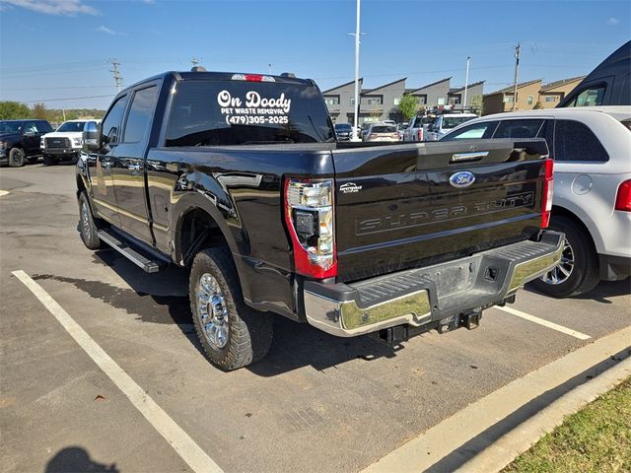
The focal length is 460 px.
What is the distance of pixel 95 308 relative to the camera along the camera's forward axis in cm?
464

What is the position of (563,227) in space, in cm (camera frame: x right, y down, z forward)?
(247, -9, 462)

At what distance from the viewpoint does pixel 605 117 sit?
438 centimetres

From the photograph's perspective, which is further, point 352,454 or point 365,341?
point 365,341

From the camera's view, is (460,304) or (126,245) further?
(126,245)

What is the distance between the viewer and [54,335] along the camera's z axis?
4.04 metres

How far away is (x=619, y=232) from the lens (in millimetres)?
4113

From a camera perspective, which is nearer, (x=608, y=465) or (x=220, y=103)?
(x=608, y=465)

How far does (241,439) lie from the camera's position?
270 centimetres

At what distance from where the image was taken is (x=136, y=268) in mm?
5996

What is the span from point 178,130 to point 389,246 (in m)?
2.33

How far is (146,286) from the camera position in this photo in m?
5.29

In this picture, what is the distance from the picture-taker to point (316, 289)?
2.38 meters

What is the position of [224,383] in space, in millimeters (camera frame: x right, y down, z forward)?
(-648, 1047, 3301)

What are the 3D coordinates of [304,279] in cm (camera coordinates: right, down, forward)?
(-6, 23, 245)

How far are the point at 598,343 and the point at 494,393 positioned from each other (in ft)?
4.43

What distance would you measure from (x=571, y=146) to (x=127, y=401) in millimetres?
4529

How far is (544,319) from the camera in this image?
4355 millimetres

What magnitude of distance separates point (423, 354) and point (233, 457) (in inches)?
69.5

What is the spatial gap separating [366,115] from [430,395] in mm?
77393

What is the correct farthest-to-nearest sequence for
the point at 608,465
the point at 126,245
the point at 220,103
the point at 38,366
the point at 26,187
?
the point at 26,187 > the point at 126,245 > the point at 220,103 > the point at 38,366 > the point at 608,465

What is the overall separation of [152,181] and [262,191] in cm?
187

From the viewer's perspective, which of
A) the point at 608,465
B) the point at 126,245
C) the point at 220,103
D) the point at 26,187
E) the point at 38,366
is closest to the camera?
the point at 608,465
